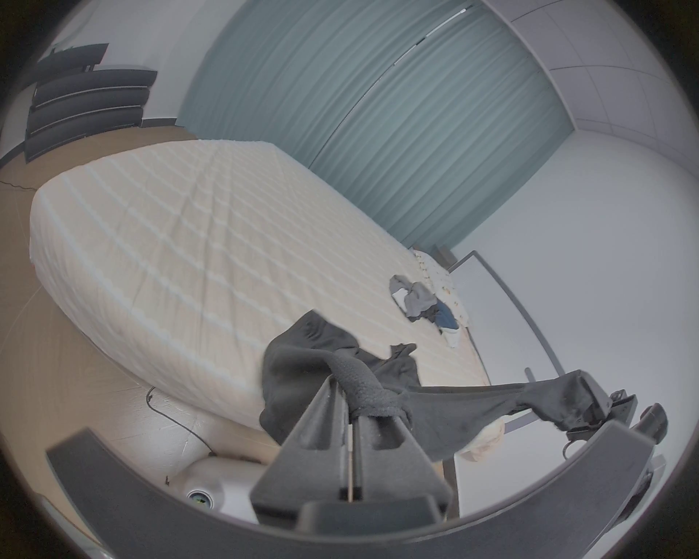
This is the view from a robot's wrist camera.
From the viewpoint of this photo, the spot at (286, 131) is 135.9 centimetres away.
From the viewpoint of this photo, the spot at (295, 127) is 133.6 centimetres away.
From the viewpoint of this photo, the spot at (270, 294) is 40.0 centimetres away.
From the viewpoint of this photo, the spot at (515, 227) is 133.6 centimetres away.
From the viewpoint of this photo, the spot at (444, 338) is 89.4 centimetres away.
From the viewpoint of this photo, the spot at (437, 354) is 75.1 centimetres away.
